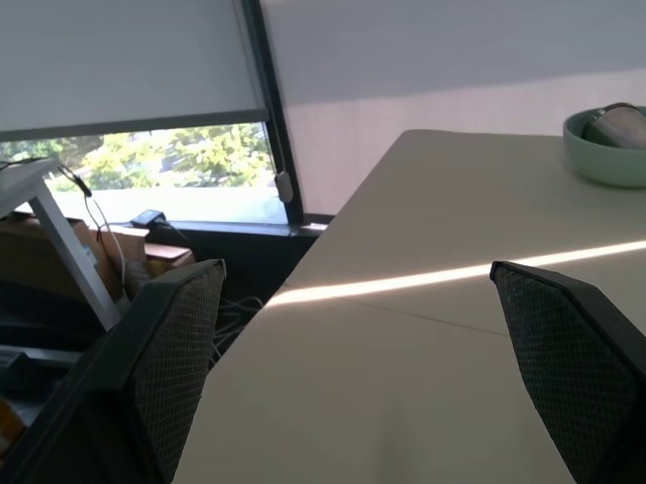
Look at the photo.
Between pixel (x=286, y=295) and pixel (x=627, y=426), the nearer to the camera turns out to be pixel (x=627, y=426).
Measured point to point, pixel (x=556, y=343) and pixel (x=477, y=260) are 30.0 cm apart.
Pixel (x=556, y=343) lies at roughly 7.6 cm from the camera.
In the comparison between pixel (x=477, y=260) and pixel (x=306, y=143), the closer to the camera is pixel (x=477, y=260).
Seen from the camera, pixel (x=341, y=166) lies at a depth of 96.7 cm.
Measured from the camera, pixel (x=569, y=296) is 7.3 cm away.
